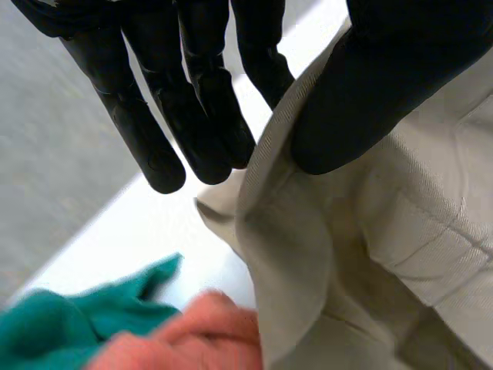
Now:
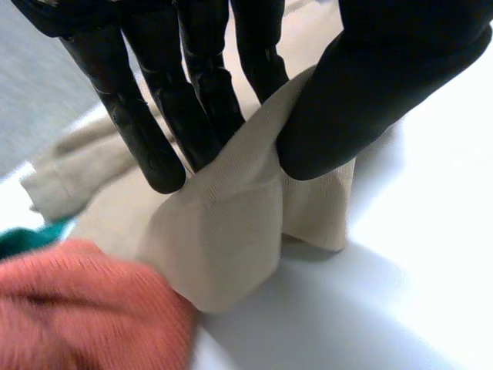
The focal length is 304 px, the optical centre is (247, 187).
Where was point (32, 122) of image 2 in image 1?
[126, 159]
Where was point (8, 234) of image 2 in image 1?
[149, 274]
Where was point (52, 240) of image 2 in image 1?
[173, 275]
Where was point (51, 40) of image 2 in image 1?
hidden
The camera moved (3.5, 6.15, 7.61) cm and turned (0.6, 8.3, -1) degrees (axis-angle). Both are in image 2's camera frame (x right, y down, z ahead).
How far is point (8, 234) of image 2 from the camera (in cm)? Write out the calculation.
Match in image 1: (149, 274)
Lens distortion: small
With the camera's turn undone = (149, 274) rotated by (-0.6, -8.3, 1) degrees = (96, 281)
Parallax in x = 96 - 8 = 88 px
Pixels from centre = 96 - 247 = -151 px
Depth = (focal length × move right - pixels from centre × move ahead) / parallax = (304 × 3.5 - (-151) × 7.61) / 88 = (1064 - (-1149.11)) / 88 = 2213.11 / 88 = 25.1 cm
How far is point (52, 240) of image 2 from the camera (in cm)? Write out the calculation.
Match in image 1: (173, 275)
Lens distortion: small
With the camera's turn undone = (173, 275) rotated by (-0.6, -8.3, 1) degrees = (122, 281)
Parallax in x = 122 - 52 = 70 px
Pixels from centre = 122 - 247 = -125 px
Depth = (focal length × move right - pixels from centre × move ahead) / parallax = (304 × 3.5 - (-125) × 7.61) / 70 = (1064 - (-951.25)) / 70 = 2015.25 / 70 = 28.8 cm
